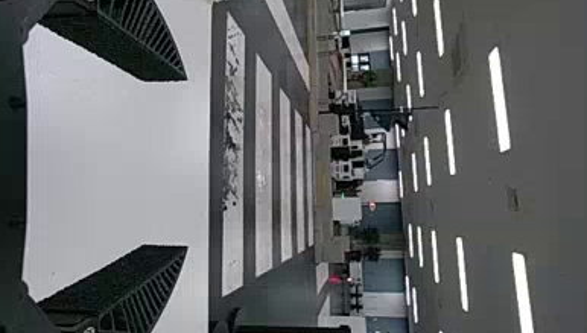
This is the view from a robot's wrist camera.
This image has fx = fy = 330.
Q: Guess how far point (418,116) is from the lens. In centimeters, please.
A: 935.1 centimeters.
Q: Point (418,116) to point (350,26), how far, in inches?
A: They're about 236.2 inches apart.
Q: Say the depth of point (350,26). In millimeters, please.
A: It's about 13344 millimeters away.
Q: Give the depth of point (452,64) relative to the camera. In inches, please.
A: That's 230.2 inches.
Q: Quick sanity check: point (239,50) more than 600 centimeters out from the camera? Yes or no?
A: No.
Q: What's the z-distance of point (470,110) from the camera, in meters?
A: Close to 4.984 meters.
